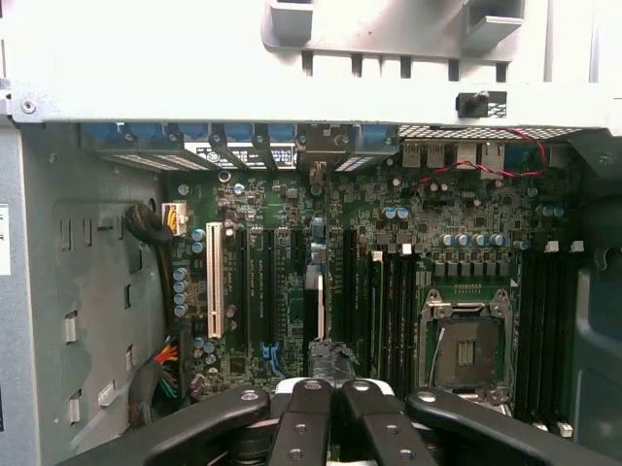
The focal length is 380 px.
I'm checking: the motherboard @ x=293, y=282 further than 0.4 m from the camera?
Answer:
no
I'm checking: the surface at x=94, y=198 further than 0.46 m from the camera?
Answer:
no
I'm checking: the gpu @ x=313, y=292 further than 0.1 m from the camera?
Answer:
yes
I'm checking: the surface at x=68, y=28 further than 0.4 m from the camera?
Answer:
no
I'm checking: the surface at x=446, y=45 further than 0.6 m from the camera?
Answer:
no
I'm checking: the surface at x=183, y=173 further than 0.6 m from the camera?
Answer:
no
